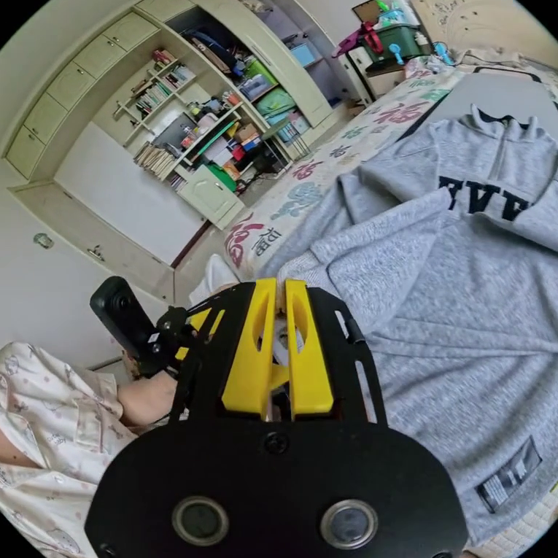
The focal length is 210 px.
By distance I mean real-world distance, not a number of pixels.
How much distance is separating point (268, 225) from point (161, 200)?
9.221 ft

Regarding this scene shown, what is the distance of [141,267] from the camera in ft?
8.228

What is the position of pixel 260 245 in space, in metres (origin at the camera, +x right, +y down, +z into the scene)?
(-0.053, -0.095, 0.574)

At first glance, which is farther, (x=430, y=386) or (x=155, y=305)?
(x=155, y=305)

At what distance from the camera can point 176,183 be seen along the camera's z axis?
7.306 ft

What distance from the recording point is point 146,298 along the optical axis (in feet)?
6.930

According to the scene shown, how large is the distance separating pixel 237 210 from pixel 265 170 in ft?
2.483

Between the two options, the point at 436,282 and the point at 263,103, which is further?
the point at 263,103

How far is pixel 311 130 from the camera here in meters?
2.506

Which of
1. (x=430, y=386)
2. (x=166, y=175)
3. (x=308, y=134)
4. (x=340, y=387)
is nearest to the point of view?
(x=340, y=387)

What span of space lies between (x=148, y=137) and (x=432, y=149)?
3253 mm

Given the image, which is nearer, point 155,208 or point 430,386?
point 430,386

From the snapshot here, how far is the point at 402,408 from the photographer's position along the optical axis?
0.175 m

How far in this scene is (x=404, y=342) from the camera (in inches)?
8.59

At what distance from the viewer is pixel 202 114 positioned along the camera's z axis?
2109 mm

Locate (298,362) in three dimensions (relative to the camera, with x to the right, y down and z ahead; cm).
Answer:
(0.7, 3.1, 7.2)

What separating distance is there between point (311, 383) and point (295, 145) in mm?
3084

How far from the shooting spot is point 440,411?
0.149 meters

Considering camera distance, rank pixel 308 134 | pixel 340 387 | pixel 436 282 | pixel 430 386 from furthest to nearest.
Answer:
pixel 308 134, pixel 436 282, pixel 430 386, pixel 340 387

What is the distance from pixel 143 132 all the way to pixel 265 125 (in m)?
1.699

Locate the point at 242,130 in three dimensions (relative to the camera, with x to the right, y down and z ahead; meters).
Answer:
(-0.453, -1.900, 2.228)

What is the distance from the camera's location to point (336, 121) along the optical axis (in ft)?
8.370

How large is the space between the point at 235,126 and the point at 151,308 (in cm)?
250.1
